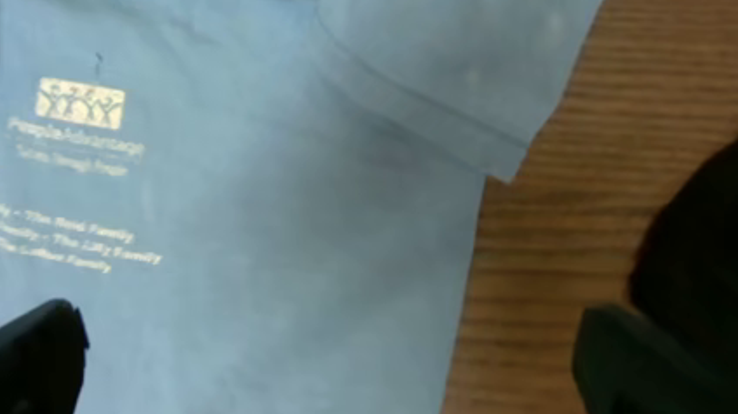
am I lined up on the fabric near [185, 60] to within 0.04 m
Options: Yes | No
No
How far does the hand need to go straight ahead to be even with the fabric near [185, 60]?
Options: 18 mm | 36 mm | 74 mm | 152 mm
152 mm
